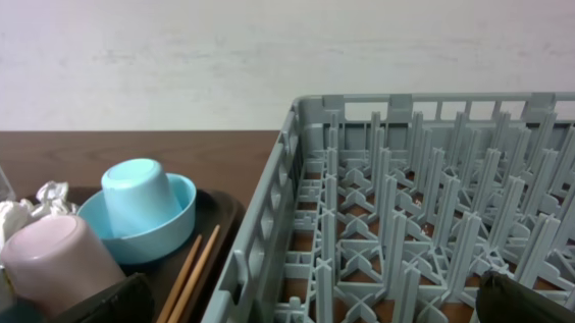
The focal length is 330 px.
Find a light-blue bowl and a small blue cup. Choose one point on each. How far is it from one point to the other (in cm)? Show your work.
Light-blue bowl: at (140, 249), depth ~ 32.4 cm
Small blue cup: at (142, 203), depth ~ 31.2 cm
Offset across the image ~ 4.7 cm
Depth offset = 32.4 - 31.2 = 1.2 cm
Total distance = sqrt(offset across the image**2 + depth offset**2) = sqrt(4.7**2 + 1.2**2) = 4.9 cm
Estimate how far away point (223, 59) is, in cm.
54.8
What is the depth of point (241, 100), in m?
0.582
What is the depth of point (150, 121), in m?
0.624
